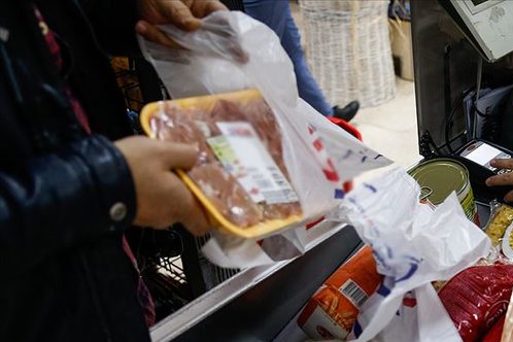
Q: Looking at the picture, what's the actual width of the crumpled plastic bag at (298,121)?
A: 27.0 centimeters
